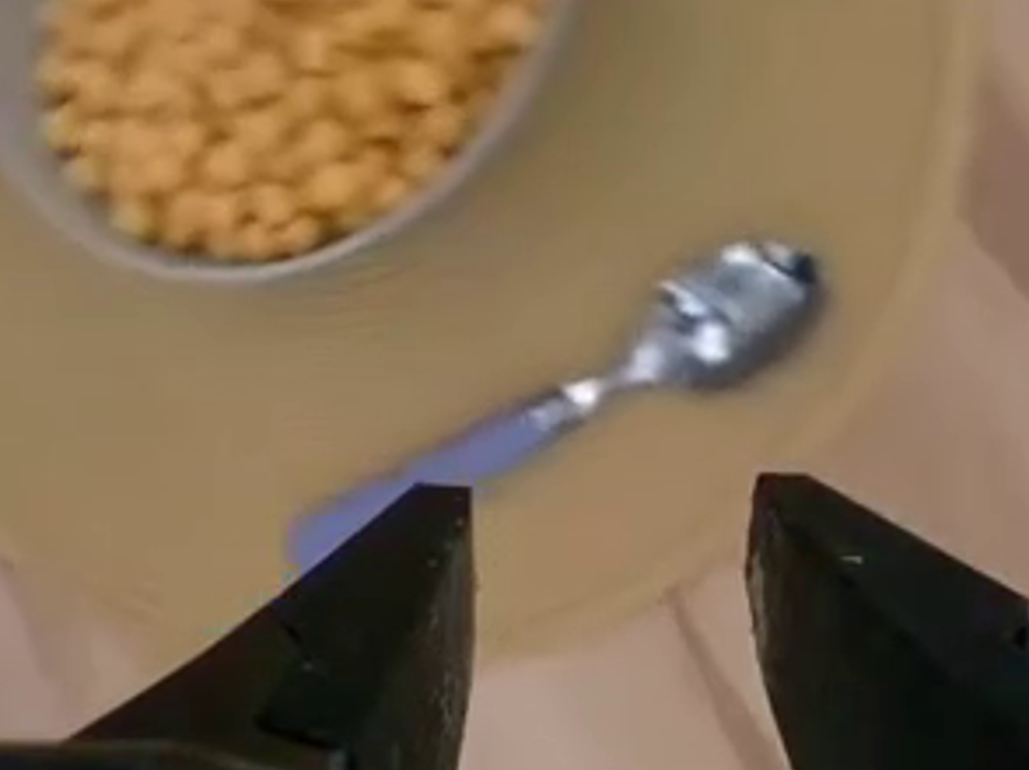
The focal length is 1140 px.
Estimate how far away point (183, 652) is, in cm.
33.5
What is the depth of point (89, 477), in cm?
35.0
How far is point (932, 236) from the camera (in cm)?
29.0
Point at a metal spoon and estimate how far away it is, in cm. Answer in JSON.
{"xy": [740, 302], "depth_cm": 28.6}
